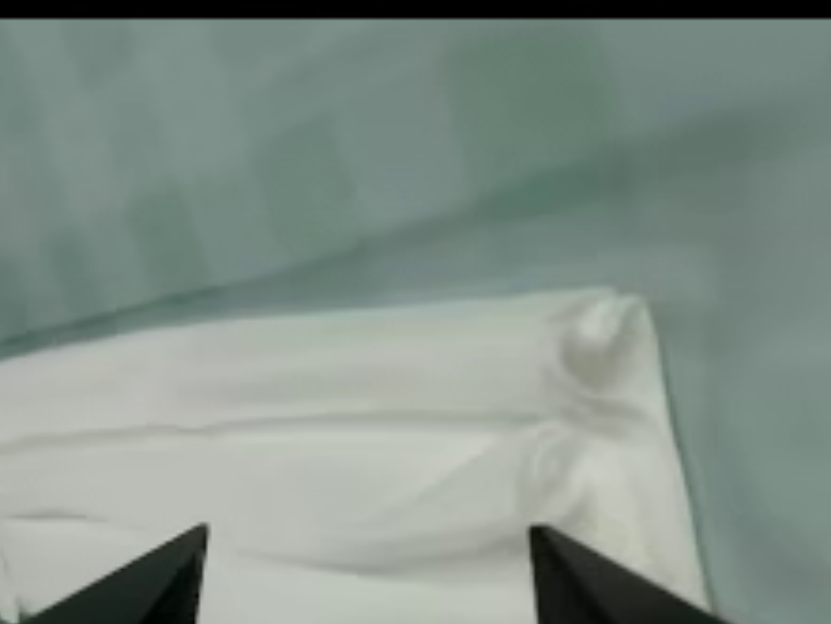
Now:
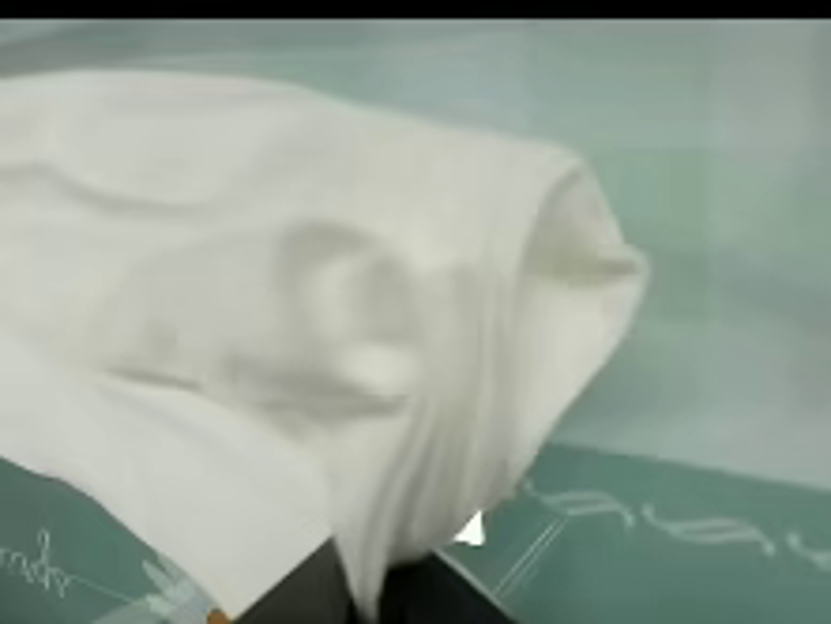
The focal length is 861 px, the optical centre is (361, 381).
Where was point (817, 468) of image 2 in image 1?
out of view
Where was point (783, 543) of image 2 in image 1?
out of view
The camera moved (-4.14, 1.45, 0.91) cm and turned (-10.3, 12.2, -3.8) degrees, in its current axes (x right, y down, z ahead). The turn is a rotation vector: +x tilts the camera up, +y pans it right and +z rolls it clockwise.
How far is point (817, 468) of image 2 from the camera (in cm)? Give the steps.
Same point in image 1: out of view, so can't triangulate
Depth by eye ≈ 20.6 cm
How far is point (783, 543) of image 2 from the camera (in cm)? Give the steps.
Same point in image 1: out of view, so can't triangulate
Depth by eye ≈ 21.9 cm
